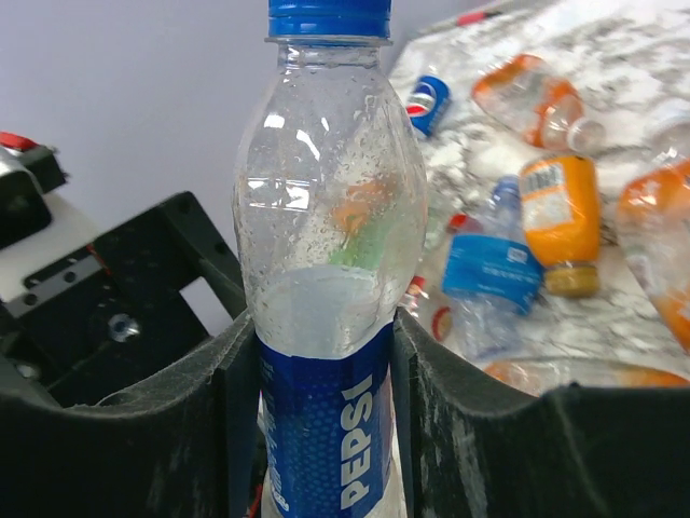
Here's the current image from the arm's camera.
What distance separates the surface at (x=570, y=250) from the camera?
34.1 cm.
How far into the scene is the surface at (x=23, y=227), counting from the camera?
20.8 cm.
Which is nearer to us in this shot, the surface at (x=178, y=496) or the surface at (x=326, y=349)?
The surface at (x=178, y=496).
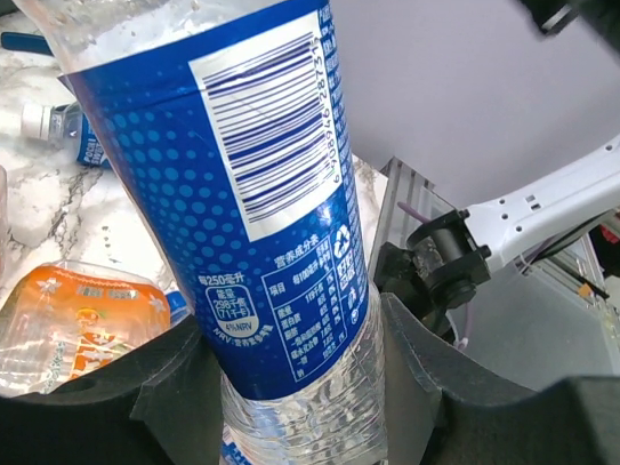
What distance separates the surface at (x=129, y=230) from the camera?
43.4 cm.
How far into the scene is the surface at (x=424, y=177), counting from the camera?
79.5 cm.
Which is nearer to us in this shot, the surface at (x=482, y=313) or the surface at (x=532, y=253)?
The surface at (x=482, y=313).
